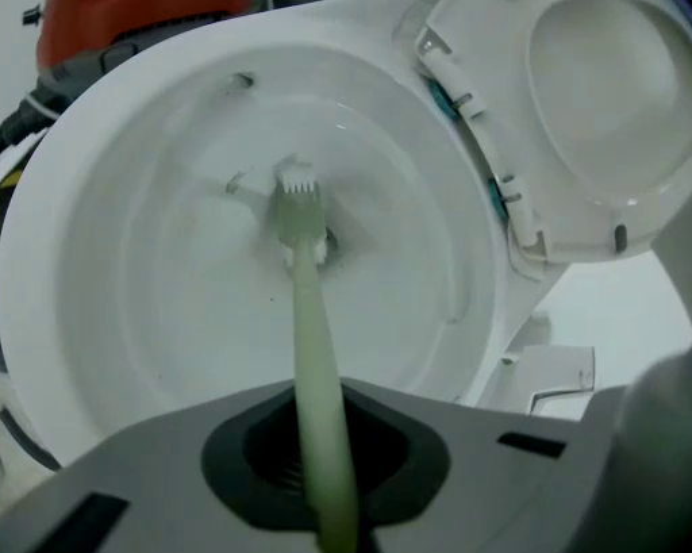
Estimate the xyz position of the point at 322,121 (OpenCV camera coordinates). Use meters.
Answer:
(-0.020, -0.162, 0.183)

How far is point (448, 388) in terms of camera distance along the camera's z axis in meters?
0.187

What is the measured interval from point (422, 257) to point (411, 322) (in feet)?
0.294

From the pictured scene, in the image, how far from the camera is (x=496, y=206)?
0.233 meters

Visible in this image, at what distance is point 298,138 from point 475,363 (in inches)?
11.45

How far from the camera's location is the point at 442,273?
26.8 cm

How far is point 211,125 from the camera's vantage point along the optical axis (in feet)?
0.394

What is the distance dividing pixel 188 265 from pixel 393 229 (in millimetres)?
248

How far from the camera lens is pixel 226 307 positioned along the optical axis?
0.182 m

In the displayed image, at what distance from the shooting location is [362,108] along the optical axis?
0.186m

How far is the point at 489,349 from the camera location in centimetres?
19.5

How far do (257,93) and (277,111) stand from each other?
25 millimetres

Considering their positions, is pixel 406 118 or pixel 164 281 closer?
pixel 164 281

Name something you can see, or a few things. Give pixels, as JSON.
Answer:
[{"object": "toilet brush", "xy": [303, 288]}, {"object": "bowl", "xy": [153, 261]}]

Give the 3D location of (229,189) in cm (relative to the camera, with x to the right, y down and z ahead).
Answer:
(-10.3, -7.9, 15.7)

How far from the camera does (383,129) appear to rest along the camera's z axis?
211 mm

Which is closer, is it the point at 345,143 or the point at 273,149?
the point at 273,149

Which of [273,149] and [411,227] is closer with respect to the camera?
[273,149]
